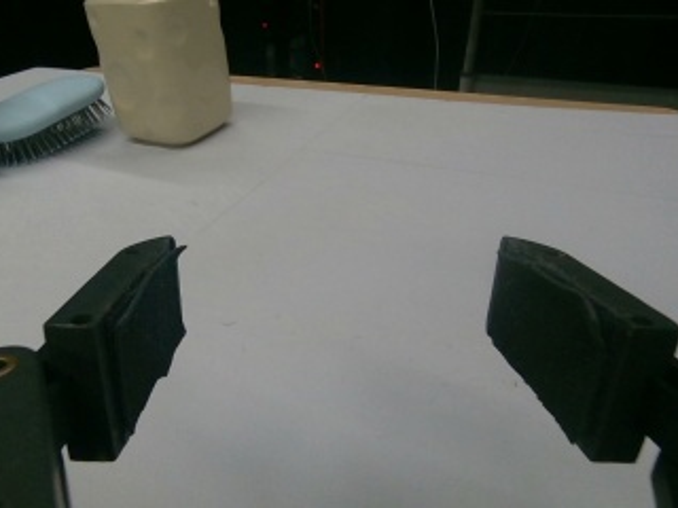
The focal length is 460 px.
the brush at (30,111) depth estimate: 34 cm
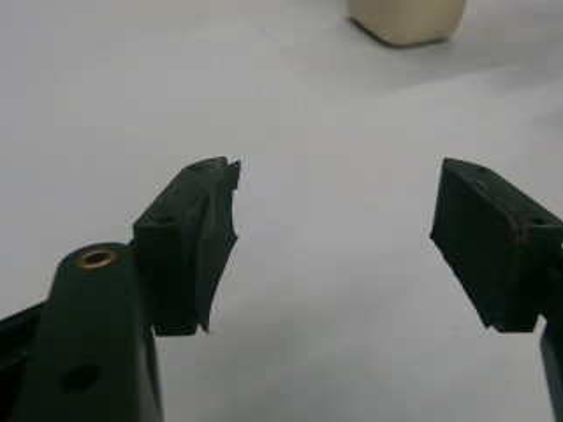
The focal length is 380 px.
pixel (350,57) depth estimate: 29 cm
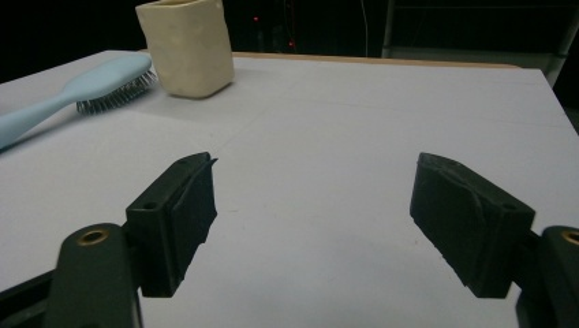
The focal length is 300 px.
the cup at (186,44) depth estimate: 33 cm
